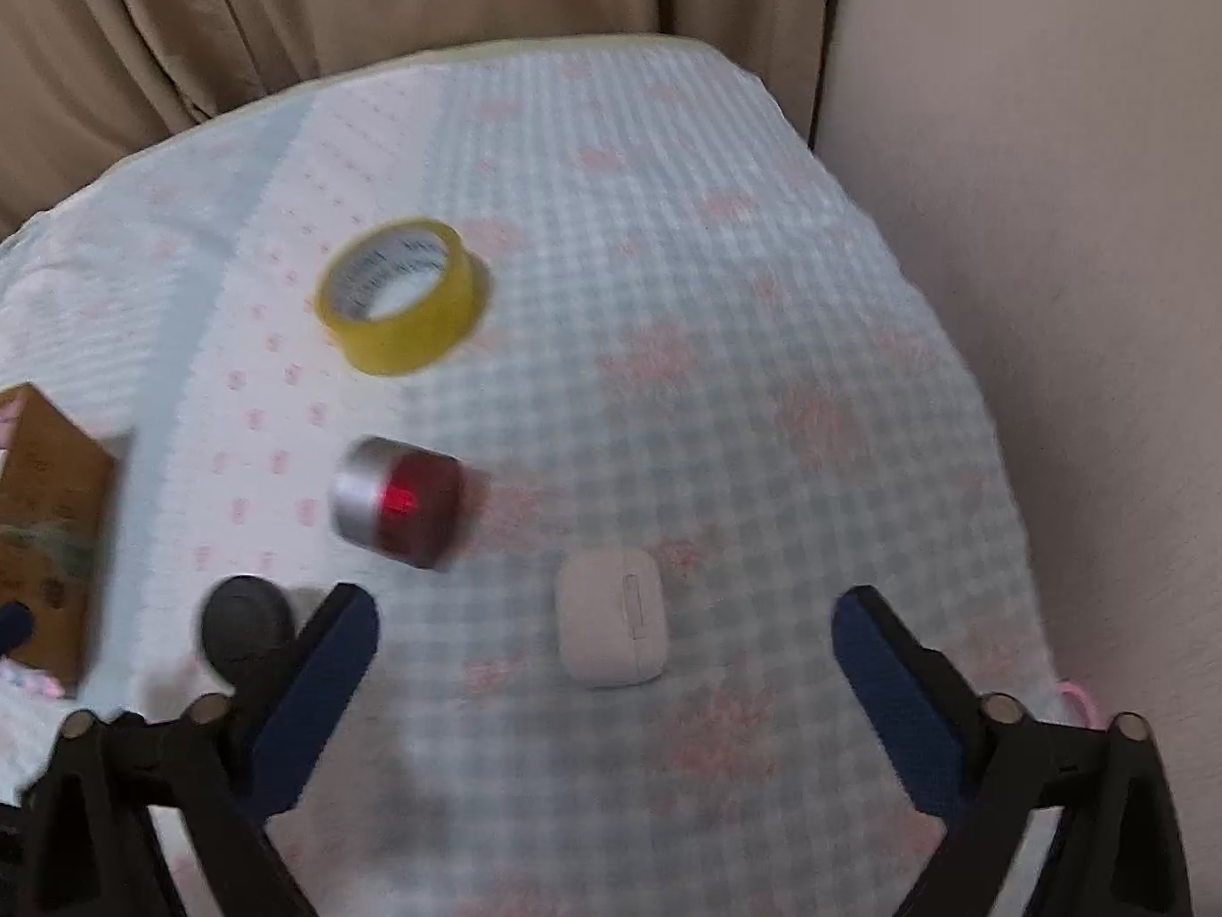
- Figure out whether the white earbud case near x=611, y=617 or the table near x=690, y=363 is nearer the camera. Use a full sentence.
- Between the table near x=690, y=363 and the white earbud case near x=611, y=617, the one that comes first in depth is the white earbud case.
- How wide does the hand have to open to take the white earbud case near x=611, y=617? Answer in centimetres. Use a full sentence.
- The white earbud case near x=611, y=617 is roughly 4.5 cm across.
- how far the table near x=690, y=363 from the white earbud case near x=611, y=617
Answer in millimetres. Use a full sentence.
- The vector from the table near x=690, y=363 to the white earbud case near x=611, y=617 has a length of 138 mm.
